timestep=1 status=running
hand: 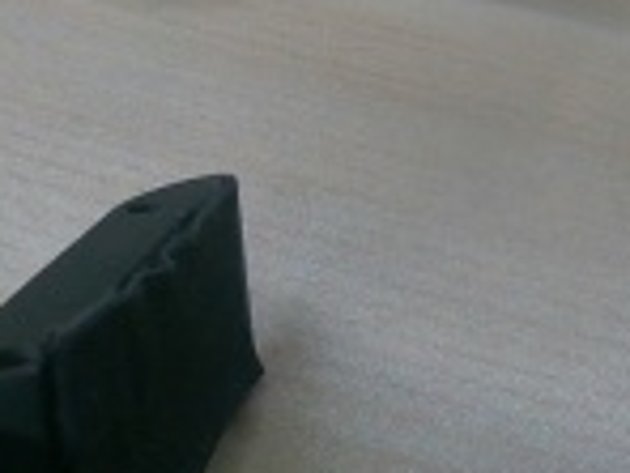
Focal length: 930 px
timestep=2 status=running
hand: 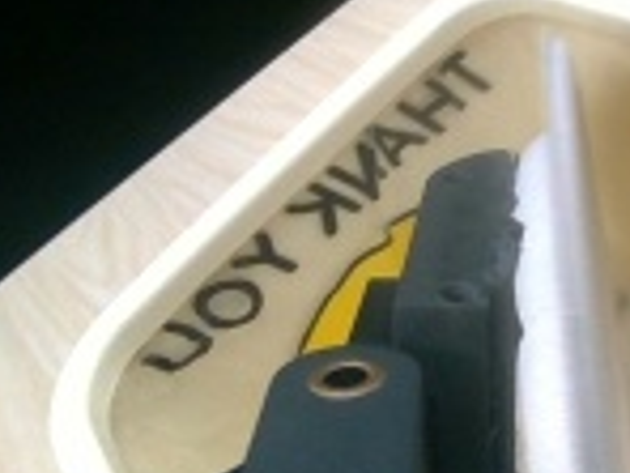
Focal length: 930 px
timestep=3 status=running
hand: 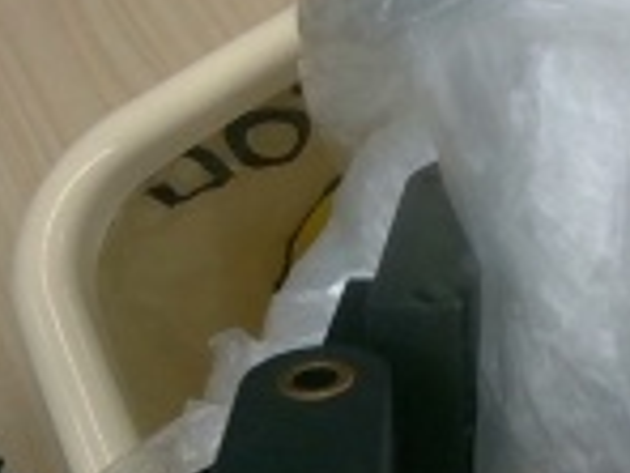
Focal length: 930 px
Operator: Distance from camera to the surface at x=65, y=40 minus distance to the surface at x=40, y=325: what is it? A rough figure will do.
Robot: Depth difference is 23 centimeters.
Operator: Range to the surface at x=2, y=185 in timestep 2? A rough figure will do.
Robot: I'd say 121 centimeters.
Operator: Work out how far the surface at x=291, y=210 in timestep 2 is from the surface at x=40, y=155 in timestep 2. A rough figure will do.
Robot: About 102 centimeters apart.
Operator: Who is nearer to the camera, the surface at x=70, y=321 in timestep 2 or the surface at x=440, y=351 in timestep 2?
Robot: The surface at x=440, y=351 in timestep 2 is the nearer one.
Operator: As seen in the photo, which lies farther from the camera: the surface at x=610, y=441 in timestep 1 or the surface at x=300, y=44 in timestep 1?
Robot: It would be the surface at x=300, y=44 in timestep 1.
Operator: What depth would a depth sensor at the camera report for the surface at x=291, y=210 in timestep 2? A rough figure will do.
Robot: It's roughly 24 centimeters from the lens.
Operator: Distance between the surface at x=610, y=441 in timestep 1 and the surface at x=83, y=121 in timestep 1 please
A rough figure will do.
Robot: I'd say 8 centimeters.
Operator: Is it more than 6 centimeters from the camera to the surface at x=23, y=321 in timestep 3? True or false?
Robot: true
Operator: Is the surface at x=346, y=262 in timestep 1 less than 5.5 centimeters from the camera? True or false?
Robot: false
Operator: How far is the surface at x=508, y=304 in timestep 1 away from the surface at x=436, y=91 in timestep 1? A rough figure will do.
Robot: Around 3 centimeters.
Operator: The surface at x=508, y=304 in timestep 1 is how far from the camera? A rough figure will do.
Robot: 11 centimeters, roughly.
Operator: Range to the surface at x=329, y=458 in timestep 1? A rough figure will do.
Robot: Somewhere near 11 centimeters.
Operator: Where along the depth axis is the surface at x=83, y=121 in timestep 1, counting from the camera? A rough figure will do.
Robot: 13 centimeters from the camera.
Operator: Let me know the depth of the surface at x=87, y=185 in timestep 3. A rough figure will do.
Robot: The depth is 15 centimeters.
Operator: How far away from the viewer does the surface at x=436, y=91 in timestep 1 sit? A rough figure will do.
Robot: That's 12 centimeters.
